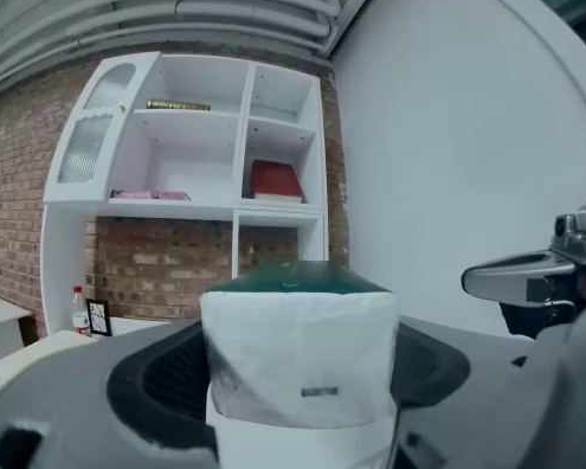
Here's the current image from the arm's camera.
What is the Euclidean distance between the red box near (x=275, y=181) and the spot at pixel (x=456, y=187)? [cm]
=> ~63.4 centimeters
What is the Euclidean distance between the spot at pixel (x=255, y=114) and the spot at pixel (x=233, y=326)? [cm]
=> ~99.6 centimeters
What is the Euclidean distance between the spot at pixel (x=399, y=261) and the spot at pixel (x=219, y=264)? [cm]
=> ~77.4 centimeters
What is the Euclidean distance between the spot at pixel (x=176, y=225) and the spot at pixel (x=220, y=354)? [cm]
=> ~81.0 centimeters
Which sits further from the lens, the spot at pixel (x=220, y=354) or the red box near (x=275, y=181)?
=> The red box near (x=275, y=181) is the more distant one.
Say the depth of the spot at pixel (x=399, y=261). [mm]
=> The camera is 673 millimeters from the spot at pixel (x=399, y=261).
